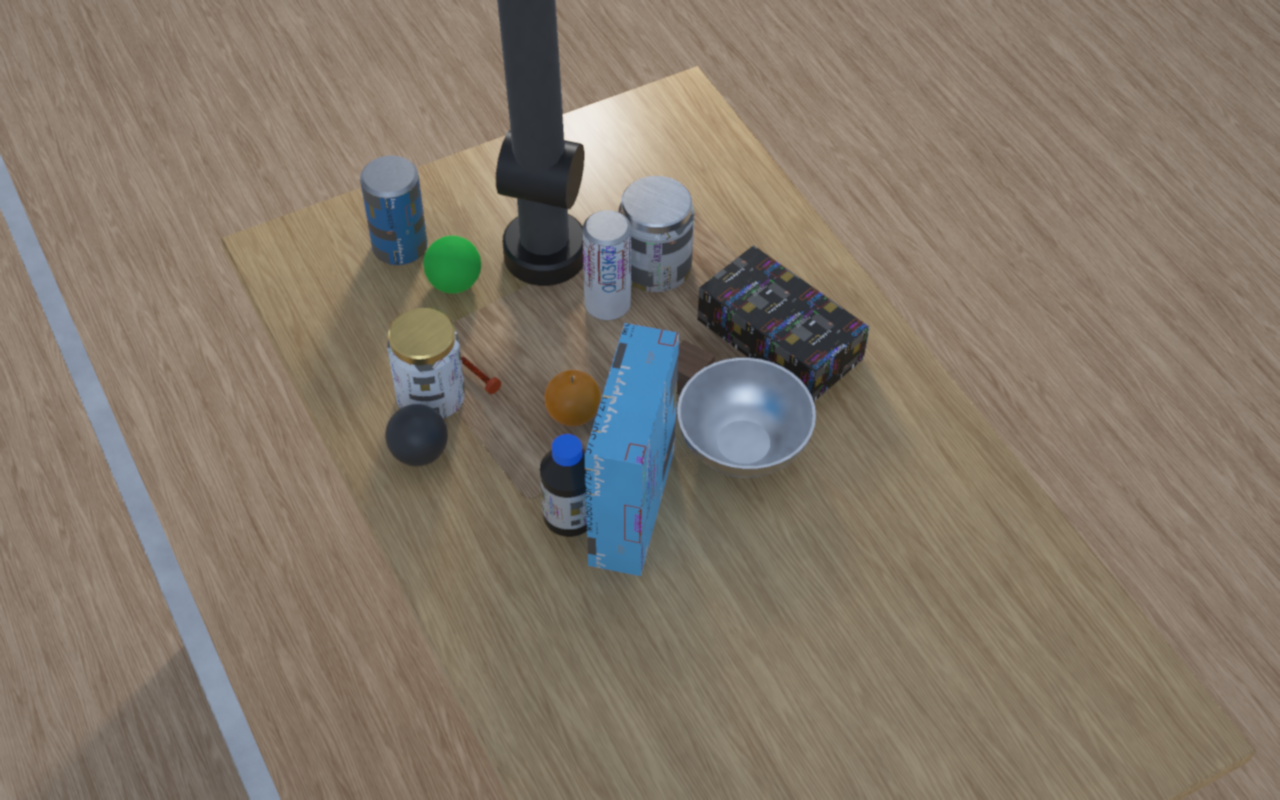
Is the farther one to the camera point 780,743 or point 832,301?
point 832,301

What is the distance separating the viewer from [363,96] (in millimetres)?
3368

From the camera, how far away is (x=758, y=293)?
1900mm

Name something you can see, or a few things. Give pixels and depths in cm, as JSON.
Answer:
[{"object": "bowl", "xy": [746, 417], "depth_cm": 186.3}, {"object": "can", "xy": [607, 264], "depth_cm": 186.8}]

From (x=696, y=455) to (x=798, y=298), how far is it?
0.235 metres

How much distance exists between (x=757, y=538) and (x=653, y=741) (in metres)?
0.256

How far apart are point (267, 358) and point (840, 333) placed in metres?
1.403

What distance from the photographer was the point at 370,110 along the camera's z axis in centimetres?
334.4

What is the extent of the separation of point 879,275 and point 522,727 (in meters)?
1.645

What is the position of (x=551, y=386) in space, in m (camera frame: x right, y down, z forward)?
(-0.095, -0.015, 1.830)

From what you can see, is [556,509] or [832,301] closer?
[556,509]

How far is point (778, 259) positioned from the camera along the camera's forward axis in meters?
2.010

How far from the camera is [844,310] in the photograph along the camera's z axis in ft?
6.186

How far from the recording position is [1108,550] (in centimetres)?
274.1

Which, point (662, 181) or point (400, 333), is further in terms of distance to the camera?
point (662, 181)

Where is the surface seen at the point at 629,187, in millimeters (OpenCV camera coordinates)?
(-12, -240, 1920)

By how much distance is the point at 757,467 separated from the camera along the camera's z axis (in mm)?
1757

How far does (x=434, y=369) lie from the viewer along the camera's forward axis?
1786mm
